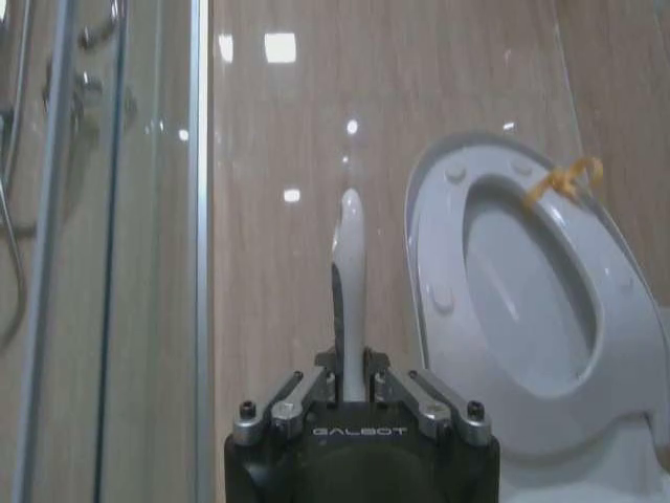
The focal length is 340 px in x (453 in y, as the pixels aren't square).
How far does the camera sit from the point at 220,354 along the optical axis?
2.473 ft

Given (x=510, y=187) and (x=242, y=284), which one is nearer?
(x=510, y=187)

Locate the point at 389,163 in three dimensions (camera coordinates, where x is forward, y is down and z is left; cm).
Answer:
(87.1, -17.7, -12.8)

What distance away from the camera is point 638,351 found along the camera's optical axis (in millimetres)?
508

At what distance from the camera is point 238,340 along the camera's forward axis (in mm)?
760

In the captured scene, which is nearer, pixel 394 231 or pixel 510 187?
pixel 510 187

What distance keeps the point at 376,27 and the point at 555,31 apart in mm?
539

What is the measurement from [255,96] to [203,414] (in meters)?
0.590

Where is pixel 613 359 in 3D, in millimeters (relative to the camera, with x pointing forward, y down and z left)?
(504, 115, -409)

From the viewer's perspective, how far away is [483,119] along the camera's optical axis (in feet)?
3.031

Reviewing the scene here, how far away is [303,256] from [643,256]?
2.670 feet

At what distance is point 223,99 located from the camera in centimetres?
87.3

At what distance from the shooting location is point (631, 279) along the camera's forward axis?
53.5 centimetres

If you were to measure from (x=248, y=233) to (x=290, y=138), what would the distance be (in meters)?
0.210

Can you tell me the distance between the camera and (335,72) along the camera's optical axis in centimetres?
91.8

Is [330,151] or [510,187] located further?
[330,151]

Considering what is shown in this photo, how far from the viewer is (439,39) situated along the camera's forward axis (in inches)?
38.32
